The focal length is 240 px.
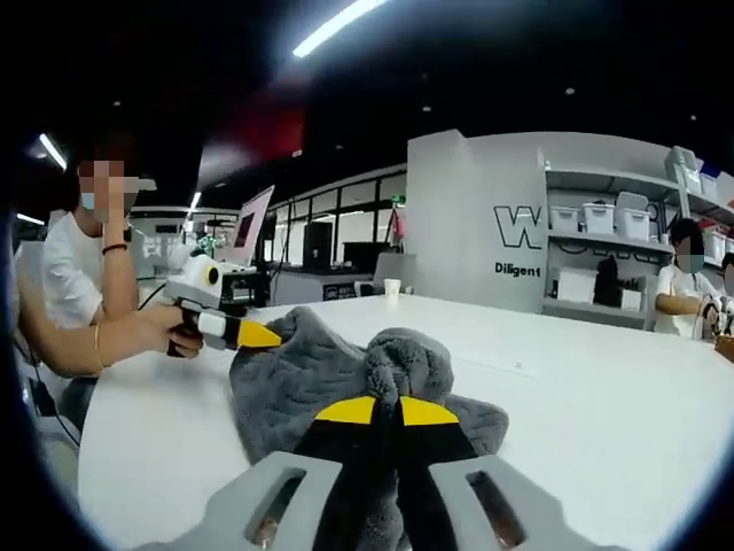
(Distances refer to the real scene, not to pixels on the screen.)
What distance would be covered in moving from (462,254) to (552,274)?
1017mm

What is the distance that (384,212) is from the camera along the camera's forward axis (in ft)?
13.132

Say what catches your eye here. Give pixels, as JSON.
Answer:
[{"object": "table", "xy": [619, 402]}, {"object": "white shirt", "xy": [69, 281]}, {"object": "rack", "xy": [596, 247]}]

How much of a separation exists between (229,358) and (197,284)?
15.7cm

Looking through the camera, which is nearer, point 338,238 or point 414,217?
point 414,217

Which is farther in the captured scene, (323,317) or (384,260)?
(384,260)

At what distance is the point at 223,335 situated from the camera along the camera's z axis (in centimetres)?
22.0

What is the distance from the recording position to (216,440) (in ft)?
0.519

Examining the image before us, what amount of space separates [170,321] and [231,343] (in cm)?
9.6

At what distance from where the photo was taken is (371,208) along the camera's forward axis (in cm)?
418.8

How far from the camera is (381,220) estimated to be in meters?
4.061

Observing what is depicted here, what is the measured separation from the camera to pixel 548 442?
0.166 metres

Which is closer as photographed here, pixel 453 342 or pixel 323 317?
pixel 453 342

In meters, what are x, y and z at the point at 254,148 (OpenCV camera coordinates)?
(-0.373, -0.414, 0.577)

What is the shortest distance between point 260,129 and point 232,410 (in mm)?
739

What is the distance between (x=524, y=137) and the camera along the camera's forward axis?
6.747 ft

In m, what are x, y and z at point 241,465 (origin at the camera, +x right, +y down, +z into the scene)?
(-0.115, 0.152, 0.139)

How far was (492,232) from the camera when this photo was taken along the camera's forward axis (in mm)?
2433
